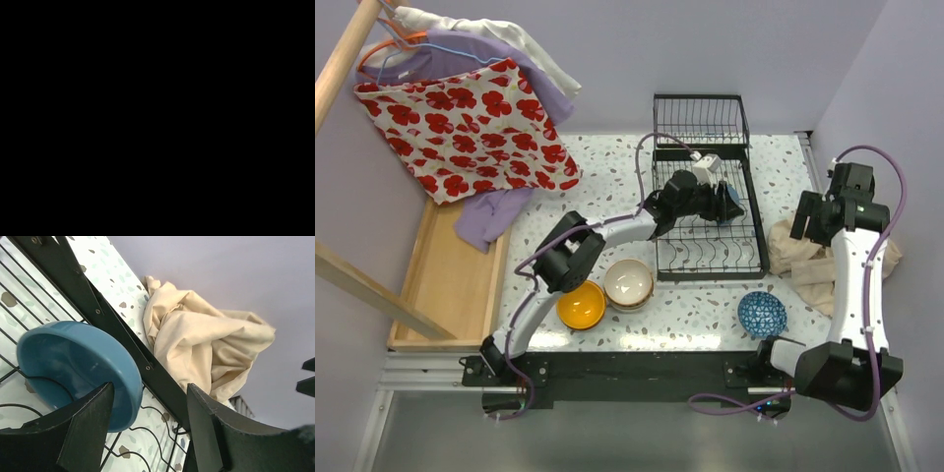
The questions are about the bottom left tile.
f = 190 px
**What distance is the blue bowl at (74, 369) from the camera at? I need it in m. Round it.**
The blue bowl at (74, 369) sits about 0.20 meters away.

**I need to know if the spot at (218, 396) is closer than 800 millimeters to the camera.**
Yes

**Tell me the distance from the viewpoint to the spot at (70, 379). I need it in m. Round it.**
Roughly 0.20 meters.

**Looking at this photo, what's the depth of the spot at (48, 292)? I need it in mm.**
The depth is 250 millimeters.

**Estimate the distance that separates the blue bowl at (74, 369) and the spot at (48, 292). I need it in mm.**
124 millimeters

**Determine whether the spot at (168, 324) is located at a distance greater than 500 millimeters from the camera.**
No

